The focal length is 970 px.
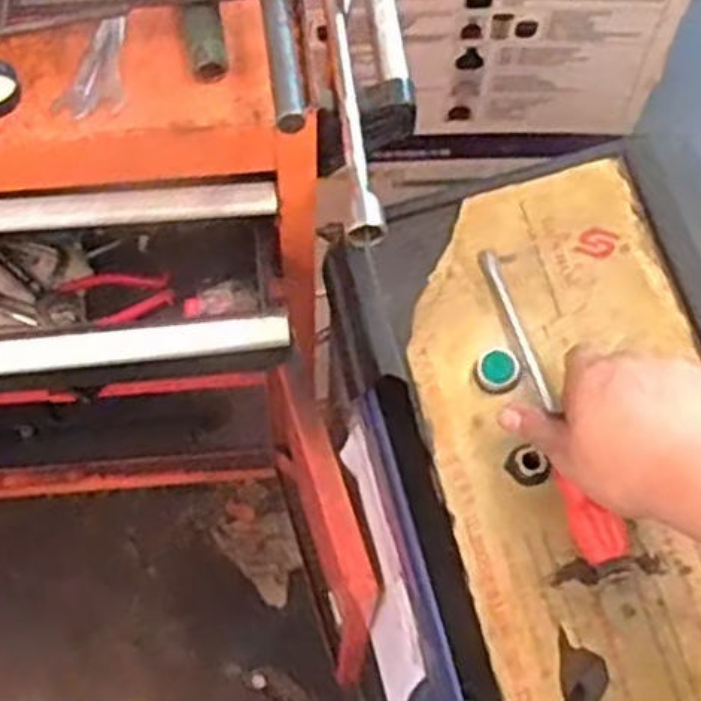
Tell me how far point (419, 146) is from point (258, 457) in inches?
20.46

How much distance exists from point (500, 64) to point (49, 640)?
3.418ft

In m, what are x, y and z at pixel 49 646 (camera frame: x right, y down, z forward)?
(-0.439, 0.430, 1.429)

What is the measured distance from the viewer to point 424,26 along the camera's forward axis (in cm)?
122.3

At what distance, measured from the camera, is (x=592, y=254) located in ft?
2.37

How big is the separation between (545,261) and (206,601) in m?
0.96

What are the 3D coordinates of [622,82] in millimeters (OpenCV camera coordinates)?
(370, -366, 1327)

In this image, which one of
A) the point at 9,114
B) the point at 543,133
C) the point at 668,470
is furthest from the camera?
the point at 543,133

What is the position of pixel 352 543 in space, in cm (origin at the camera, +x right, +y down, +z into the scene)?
(0.1, 17.0, 88.1)

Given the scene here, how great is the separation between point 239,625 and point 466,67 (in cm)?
88.0

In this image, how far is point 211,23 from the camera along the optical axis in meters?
0.74

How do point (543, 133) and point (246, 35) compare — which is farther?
point (543, 133)

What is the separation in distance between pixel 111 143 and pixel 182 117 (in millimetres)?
59

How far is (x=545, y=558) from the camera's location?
66.6 centimetres

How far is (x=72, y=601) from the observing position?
4.761 feet

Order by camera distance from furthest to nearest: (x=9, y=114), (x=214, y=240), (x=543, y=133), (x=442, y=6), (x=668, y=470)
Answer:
(x=543, y=133) > (x=442, y=6) > (x=214, y=240) > (x=9, y=114) > (x=668, y=470)

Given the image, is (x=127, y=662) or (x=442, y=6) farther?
(x=127, y=662)

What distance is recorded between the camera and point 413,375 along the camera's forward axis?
710 mm

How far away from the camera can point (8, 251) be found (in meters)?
0.94

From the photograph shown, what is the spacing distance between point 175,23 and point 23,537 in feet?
3.11

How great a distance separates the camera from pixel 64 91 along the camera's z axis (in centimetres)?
73.7

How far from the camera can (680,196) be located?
72.9 centimetres

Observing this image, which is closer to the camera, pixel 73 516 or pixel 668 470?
pixel 668 470
